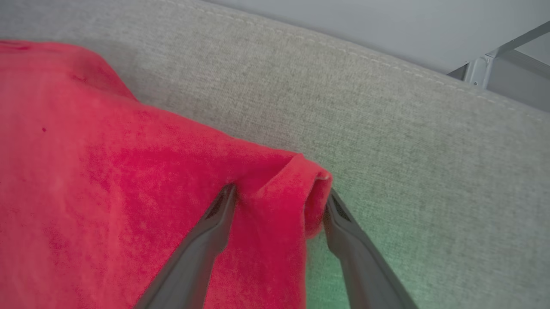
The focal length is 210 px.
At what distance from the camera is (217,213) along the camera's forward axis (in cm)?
8.8
